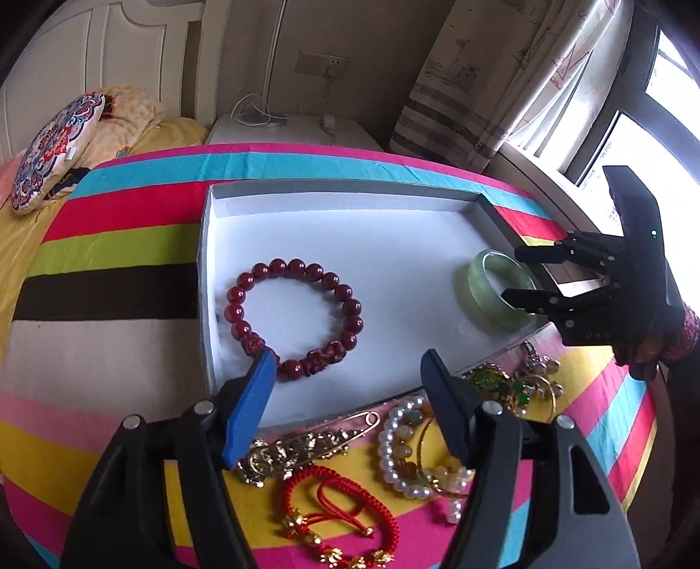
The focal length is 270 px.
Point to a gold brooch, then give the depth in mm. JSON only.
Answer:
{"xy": [302, 451], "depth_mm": 113}

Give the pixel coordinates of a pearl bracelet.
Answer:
[405,451]

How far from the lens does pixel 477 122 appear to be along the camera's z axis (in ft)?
1.942

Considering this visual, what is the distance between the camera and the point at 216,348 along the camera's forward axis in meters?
0.130

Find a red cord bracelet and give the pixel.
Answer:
(339, 508)

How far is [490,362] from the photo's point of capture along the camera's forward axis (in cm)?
17.3

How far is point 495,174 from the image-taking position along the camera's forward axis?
0.583m

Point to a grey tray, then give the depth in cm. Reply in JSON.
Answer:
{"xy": [341, 188], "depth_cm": 22.0}

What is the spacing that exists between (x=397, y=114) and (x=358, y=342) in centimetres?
106.3

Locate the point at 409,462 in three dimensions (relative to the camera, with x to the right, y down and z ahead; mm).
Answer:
(32, 92, 119)

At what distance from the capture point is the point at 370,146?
0.733 metres

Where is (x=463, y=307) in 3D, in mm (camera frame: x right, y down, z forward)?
(90, 15, 199)

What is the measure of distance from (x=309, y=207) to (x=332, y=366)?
13.6cm

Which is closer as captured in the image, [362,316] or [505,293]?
[362,316]

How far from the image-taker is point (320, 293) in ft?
0.560

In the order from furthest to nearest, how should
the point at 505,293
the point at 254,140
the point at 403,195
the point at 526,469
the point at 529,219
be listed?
1. the point at 254,140
2. the point at 529,219
3. the point at 403,195
4. the point at 505,293
5. the point at 526,469

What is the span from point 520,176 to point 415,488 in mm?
667

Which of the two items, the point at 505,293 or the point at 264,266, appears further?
the point at 505,293

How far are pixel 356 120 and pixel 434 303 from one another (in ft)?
3.159

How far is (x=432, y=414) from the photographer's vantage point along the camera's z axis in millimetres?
140

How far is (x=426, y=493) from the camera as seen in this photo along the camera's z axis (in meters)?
0.109

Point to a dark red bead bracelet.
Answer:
(295, 317)
